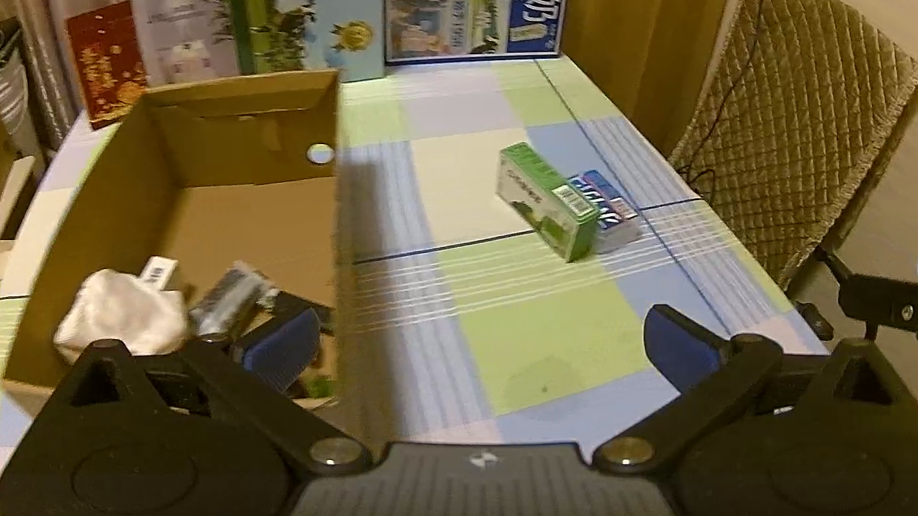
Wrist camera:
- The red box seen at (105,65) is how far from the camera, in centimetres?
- 51.7 centimetres
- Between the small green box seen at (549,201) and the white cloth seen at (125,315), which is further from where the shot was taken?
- the small green box
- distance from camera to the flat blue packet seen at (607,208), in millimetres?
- 471 millimetres
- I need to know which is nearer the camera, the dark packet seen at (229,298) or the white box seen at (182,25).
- the dark packet
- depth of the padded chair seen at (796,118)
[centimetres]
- 78.2 centimetres
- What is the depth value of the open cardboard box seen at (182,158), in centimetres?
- 46.3 centimetres
